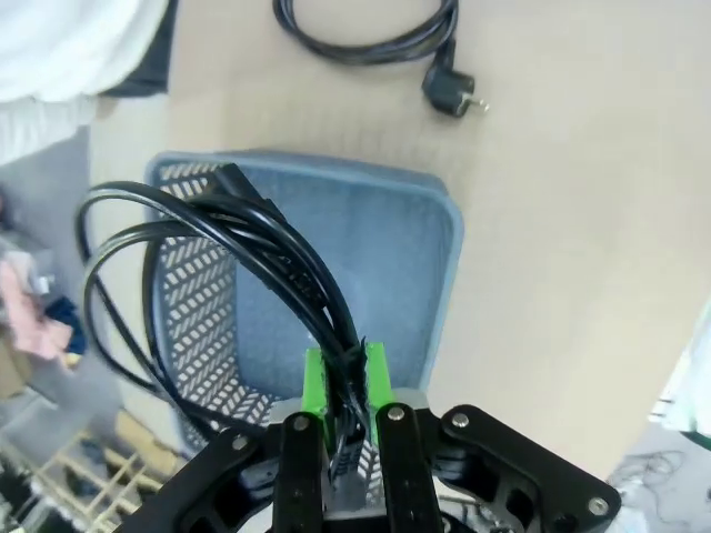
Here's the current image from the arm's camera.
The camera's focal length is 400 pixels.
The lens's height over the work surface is 35 cm.
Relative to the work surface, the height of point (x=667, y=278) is 0 cm.
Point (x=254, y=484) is 29 cm above the work surface.
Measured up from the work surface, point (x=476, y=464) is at 28 cm.
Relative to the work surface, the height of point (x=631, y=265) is 0 cm.
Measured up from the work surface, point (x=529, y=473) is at 28 cm.
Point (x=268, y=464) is 29 cm above the work surface.
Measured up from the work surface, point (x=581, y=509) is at 30 cm.
